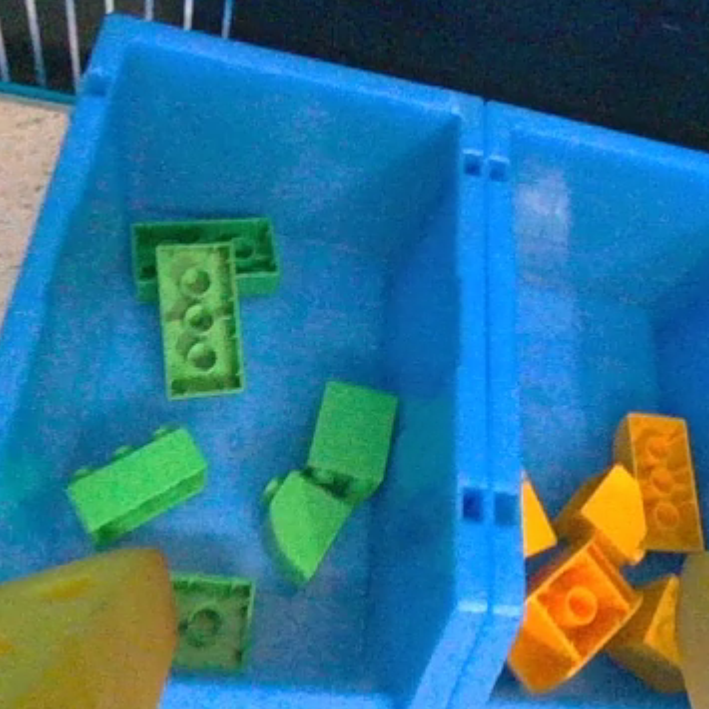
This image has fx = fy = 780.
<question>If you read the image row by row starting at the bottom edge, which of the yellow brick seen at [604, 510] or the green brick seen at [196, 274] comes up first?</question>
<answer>the yellow brick</answer>
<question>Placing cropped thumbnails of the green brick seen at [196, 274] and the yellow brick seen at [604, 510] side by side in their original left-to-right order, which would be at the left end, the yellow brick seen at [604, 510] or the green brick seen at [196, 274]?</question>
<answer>the green brick</answer>
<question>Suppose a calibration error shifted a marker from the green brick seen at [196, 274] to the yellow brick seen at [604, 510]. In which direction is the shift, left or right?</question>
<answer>right</answer>
